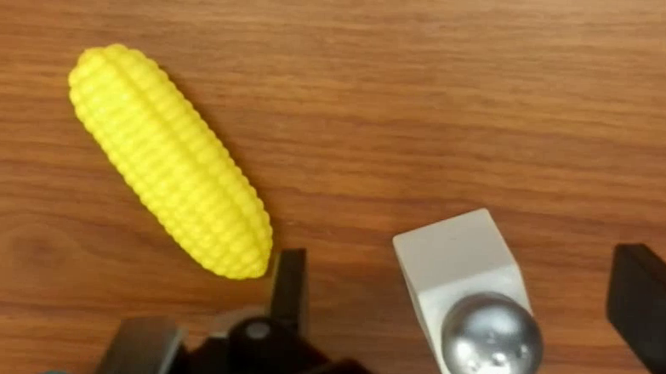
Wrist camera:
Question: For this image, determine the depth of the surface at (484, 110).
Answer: Approximately 0.235 metres.

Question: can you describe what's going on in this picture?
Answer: a yellow corn cob, probably a toy, lies on a wood-grain surface at the upper left. at the lower right there's a white, blocky object with a rounded shiny silver top that looks like a shaker. dark gripper parts show along the bottom and right edges.

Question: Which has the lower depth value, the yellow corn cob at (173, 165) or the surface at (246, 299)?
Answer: The yellow corn cob at (173, 165).

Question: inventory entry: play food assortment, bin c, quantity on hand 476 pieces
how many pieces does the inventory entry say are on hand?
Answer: the entry says 476 pieces are on hand.

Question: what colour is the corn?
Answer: bright yellow

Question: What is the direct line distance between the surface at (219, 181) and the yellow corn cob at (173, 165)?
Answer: About 0.015 metres.

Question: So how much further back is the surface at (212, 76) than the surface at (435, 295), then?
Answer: by 0.041 metres

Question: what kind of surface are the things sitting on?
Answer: a brown wood-grain surface

